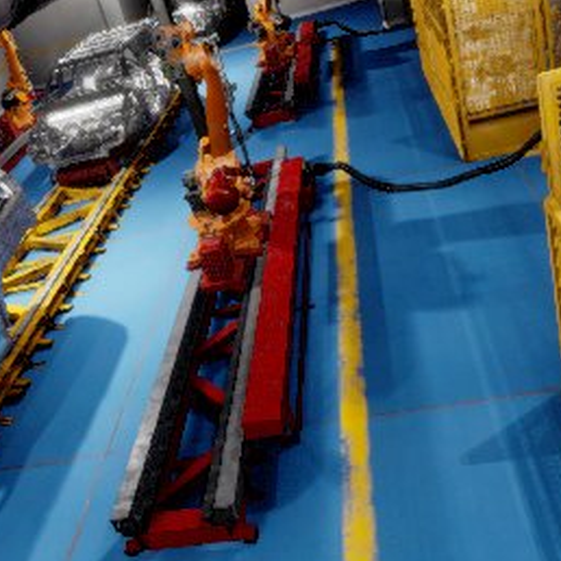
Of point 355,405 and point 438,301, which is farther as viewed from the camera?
point 438,301

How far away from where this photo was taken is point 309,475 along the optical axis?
193 inches

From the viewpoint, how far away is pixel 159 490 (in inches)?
192

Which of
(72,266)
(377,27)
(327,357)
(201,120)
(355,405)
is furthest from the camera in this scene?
(377,27)

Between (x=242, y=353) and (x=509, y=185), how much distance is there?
148 inches

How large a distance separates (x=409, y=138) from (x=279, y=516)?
6140 mm

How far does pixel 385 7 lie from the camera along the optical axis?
14.8m

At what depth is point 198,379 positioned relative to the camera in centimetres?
585

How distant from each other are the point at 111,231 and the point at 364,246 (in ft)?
12.6

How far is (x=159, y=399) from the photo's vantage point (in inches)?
213

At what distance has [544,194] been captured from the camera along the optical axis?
7.23m

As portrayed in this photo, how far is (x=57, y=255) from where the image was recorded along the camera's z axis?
9.06 meters

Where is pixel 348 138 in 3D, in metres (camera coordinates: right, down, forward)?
(0.98, -2.11, 10.03)

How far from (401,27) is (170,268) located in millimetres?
9302

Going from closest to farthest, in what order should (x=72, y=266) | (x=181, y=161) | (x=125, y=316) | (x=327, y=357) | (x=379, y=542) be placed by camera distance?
(x=379, y=542)
(x=327, y=357)
(x=125, y=316)
(x=72, y=266)
(x=181, y=161)

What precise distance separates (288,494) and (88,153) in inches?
287

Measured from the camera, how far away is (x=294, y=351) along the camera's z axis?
241 inches

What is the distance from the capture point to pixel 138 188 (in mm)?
10515

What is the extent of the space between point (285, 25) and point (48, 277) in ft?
24.4

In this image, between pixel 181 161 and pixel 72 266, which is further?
pixel 181 161

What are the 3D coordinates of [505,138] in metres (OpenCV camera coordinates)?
(2.61, -1.69, 8.14)

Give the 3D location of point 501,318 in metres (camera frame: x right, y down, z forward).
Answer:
(1.77, 0.28, 5.78)

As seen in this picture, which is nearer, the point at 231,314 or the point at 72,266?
the point at 231,314
